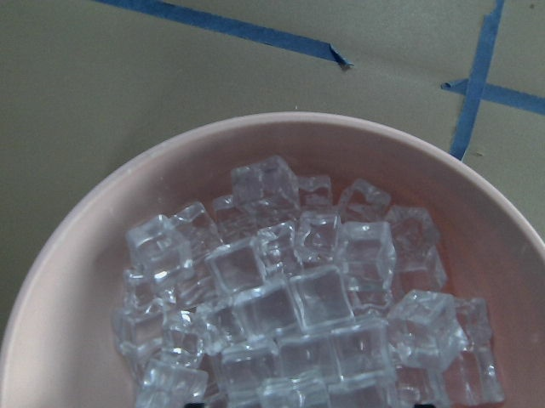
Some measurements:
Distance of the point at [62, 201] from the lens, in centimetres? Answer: Close to 23.8 centimetres.
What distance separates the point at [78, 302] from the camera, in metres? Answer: 0.160 metres.
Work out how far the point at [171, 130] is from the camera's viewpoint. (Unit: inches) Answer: I'd say 9.4 inches.
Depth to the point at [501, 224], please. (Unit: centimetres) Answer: That's 13.9 centimetres.
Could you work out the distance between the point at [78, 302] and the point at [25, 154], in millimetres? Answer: 128 millimetres or so.
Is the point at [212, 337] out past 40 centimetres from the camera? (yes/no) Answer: no
